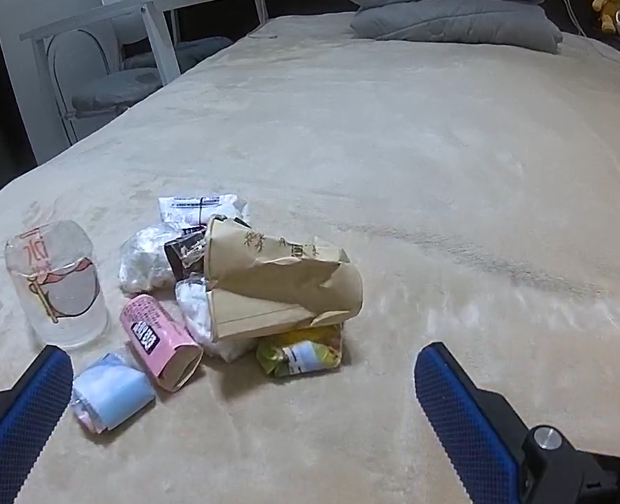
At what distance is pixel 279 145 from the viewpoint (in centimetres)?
51.0

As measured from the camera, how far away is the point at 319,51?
3.438 feet

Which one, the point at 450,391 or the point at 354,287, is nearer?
the point at 450,391

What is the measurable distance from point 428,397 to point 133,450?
182 millimetres

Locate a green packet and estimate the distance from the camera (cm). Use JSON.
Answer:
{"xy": [300, 354], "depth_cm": 24.0}

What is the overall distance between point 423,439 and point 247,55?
3.622ft

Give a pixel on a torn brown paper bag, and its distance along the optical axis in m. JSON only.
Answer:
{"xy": [277, 279], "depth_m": 0.222}

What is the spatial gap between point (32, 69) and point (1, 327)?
1.762m

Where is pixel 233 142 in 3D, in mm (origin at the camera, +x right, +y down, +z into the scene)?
(-97, -143, 531)

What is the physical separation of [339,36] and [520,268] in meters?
1.195

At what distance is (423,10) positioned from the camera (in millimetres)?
1088

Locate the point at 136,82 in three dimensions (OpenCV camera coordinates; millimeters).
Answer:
(-612, -618, 1342)

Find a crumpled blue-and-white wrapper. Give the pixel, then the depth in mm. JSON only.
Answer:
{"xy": [110, 391], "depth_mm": 214}

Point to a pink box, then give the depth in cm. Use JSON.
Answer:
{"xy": [158, 340], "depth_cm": 23.5}

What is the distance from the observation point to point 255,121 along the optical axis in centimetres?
59.2

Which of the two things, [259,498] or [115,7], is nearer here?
[259,498]

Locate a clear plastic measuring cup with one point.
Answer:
[58, 282]

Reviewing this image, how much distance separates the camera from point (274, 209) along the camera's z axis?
388 mm

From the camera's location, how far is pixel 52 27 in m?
1.004

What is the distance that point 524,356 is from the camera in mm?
239

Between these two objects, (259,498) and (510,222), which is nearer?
(259,498)

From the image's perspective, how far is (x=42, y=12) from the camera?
1422 mm
